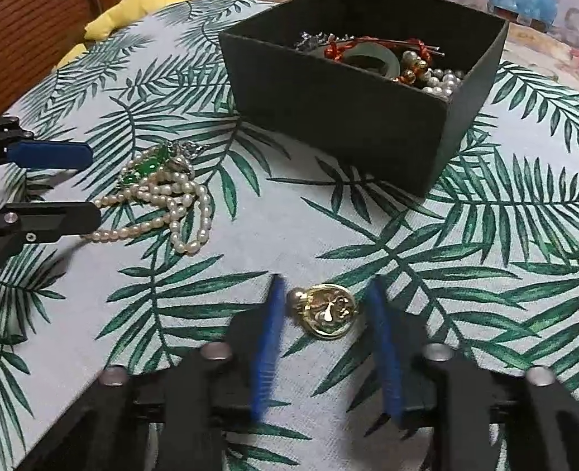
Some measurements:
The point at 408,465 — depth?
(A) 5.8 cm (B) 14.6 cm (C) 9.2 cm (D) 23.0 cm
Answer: C
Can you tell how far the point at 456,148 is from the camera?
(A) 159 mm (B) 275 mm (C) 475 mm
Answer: A
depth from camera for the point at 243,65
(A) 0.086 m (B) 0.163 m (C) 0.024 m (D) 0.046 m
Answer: B
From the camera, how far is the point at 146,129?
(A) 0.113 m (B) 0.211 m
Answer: B
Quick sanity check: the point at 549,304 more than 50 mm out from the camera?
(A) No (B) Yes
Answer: B
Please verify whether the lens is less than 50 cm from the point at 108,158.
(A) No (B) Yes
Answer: B
